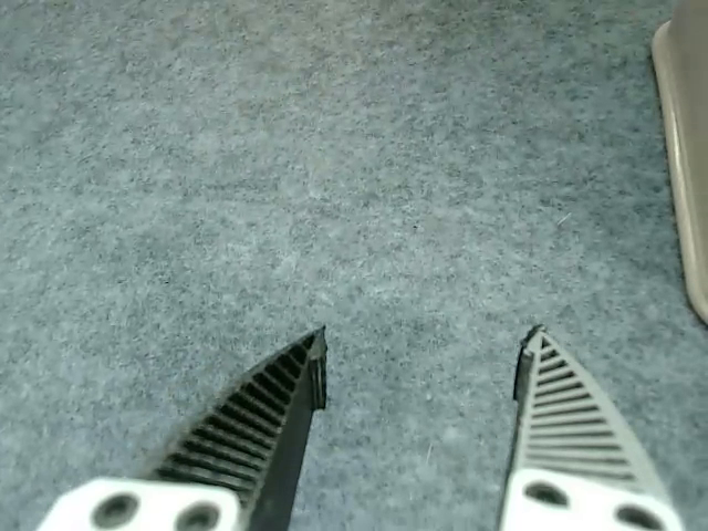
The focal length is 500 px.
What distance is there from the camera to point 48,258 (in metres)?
0.218

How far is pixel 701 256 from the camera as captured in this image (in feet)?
0.538

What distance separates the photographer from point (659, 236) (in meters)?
0.174

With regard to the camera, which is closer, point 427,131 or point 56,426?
point 56,426

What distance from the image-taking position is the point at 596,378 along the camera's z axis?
15.7 cm

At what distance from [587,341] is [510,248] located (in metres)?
0.041

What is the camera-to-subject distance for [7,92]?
0.912ft

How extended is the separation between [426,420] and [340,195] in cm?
9.6

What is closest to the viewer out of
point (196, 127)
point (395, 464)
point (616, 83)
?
point (395, 464)

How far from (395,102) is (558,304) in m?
0.114

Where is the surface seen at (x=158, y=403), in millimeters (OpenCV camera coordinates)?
(-70, 50, 179)

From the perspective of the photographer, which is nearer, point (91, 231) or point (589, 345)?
point (589, 345)

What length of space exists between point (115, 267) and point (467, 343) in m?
0.146

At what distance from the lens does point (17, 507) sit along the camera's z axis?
17.0 cm

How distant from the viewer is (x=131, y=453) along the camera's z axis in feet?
0.567

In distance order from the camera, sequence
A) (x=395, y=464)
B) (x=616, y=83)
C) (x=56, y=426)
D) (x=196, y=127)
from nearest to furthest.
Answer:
(x=395, y=464)
(x=56, y=426)
(x=616, y=83)
(x=196, y=127)

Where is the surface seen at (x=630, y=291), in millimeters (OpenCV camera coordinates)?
(92, 9, 167)

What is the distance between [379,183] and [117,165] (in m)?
0.127

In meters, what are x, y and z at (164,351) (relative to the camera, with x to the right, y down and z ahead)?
(-0.071, 0.033, 0.188)

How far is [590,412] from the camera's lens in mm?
89

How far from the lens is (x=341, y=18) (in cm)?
25.7

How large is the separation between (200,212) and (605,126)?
0.556ft

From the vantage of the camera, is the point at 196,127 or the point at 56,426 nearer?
the point at 56,426
